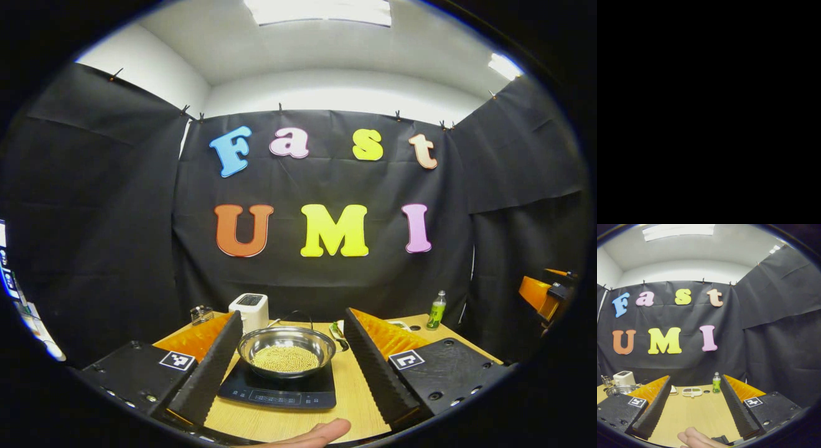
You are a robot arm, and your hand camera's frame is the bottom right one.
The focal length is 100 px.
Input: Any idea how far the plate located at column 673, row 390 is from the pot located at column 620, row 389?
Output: Straight line: 17.2 in.
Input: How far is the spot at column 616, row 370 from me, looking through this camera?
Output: 28.0 in.
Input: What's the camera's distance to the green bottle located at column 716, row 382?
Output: The camera is 27.0 in from the green bottle located at column 716, row 382.
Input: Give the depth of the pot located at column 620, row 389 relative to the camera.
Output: Estimated at 14.4 in.
